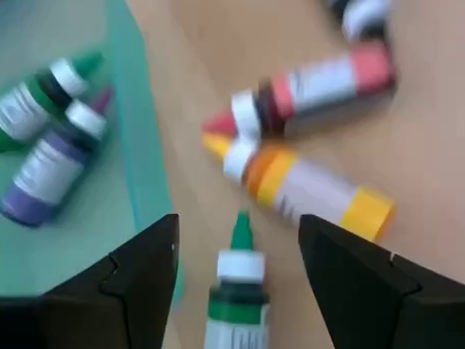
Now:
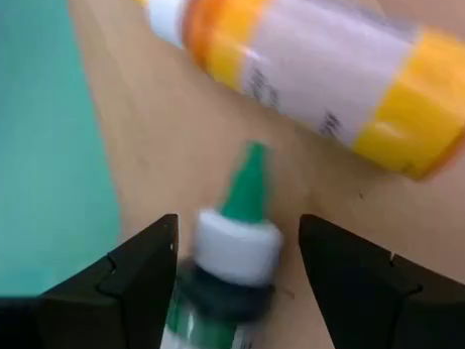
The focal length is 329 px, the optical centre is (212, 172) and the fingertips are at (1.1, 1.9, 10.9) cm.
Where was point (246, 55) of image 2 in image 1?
[279, 189]
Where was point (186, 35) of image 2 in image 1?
[244, 179]
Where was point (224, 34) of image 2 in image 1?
[270, 177]
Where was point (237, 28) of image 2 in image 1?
[277, 175]
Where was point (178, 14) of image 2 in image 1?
[245, 165]
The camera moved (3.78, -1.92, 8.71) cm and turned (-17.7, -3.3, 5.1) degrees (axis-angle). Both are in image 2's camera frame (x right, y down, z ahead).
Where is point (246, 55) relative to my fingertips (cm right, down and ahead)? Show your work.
Same point in image 1: (279, 189)
Lens distortion: small
Without the rotation = (279, 189) rotated by (17.7, 3.3, -5.1) degrees = (299, 78)
Disparity in x = 299 − 246 = 53 px
Pixels from centre = 299 − 212 = 87 px
Depth = (focal length × move right − pixels from centre × move ahead) / disparity = (329 × 3.78 − 87 × 8.71) / 53 = (1243.62 − 757.77) / 53 = 485.85 / 53 = 9.2 cm
Right of the camera = (x − centre x) × depth / focal length = (246 − 212) × 9.2 / 329 = 1.0 cm
Down from the camera = (y − centre y) × depth / focal length = (55 − 172) × 9.2 / 329 = -3.3 cm
Offset = (right, down, depth) − fingertips = (1.0, -3.3, 9.2) − (1.1, 1.9, 10.9) = (-0.1, -5.2, -1.7) cm
Between the fingers? no
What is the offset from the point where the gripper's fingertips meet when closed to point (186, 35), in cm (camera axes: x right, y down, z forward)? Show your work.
Same point in image 1: (244, 179)
Lens distortion: small
Without the rotation = (244, 179) rotated by (17.7, 3.3, -5.1) degrees = (261, 70)
Disparity in x = 261 − 186 = 75 px
Pixels from centre = 261 − 212 = 49 px
Depth = (focal length × move right − pixels from centre × move ahead) / disparity = (329 × 3.78 − 49 × 8.71) / 75 = (1243.62 − 426.79) / 75 = 816.83 / 75 = 10.9 cm
Right of the camera = (x − centre x) × depth / focal length = (186 − 212) × 10.9 / 329 = -0.9 cm
Down from the camera = (y − centre y) × depth / focal length = (35 − 172) × 10.9 / 329 = -4.5 cm
Offset = (right, down, depth) − fingertips = (-0.9, -4.5, 10.9) − (1.1, 1.9, 10.9) = (-2.0, -6.4, 0.0) cm
Between the fingers? no
